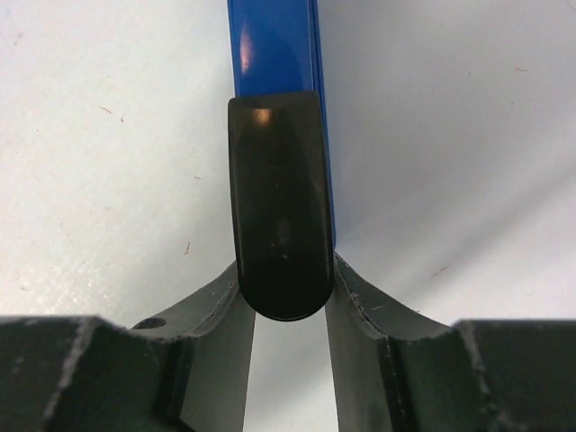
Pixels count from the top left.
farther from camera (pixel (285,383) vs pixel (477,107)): Pixel (285,383)
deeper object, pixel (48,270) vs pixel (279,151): Pixel (48,270)
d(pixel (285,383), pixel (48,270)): 12.9 cm
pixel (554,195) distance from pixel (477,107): 5.3 cm
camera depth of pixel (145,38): 14.5 cm
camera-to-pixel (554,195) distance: 15.3 cm
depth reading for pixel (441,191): 15.4 cm
